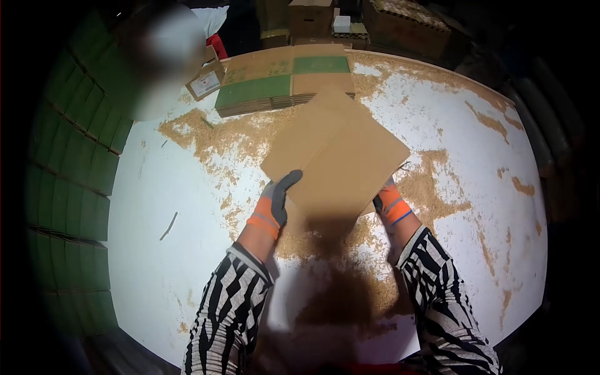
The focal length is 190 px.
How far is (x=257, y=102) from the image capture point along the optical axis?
0.519 m

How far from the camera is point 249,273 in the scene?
0.288 meters

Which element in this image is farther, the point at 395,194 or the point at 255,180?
the point at 255,180

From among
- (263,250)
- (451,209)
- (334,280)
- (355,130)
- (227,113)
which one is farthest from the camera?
(227,113)

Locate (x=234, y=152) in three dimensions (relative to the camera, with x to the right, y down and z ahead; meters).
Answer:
(-0.248, -0.117, 0.519)

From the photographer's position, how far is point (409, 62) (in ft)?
2.074

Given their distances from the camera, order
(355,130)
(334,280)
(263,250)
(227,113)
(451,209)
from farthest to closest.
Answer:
(227,113) → (451,209) → (334,280) → (355,130) → (263,250)

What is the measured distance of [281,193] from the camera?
0.363 m

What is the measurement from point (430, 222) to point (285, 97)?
54.4 centimetres

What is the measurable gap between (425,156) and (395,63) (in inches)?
17.77

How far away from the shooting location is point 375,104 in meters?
0.567

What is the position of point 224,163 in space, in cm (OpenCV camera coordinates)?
(-27.6, -8.4, 51.1)

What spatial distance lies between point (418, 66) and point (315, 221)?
0.804 metres

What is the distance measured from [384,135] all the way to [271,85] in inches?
15.24

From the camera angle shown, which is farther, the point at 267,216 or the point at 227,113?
the point at 227,113

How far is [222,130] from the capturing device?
0.541m

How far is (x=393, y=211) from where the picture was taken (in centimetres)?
36.7

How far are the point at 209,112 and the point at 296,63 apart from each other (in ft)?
1.155

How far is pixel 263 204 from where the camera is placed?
35.0cm

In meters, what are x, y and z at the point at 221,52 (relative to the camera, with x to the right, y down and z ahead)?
(-0.524, -0.752, 0.731)

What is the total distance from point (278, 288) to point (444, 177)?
56.8cm

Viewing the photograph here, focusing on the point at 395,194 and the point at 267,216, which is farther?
the point at 395,194

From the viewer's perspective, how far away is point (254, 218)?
0.338 meters
